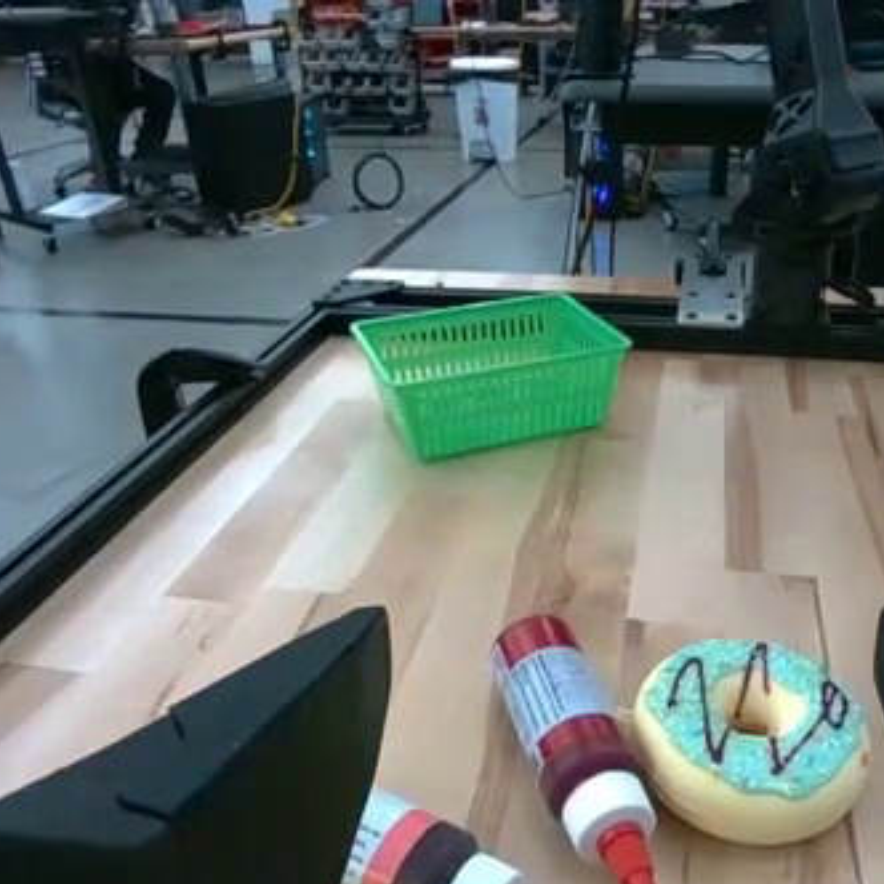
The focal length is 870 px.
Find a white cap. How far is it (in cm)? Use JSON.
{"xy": [611, 802], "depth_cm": 26.8}
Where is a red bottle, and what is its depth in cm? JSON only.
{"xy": [557, 696], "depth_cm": 30.3}
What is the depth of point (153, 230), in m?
4.157
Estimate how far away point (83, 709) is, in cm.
34.5
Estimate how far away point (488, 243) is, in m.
3.845
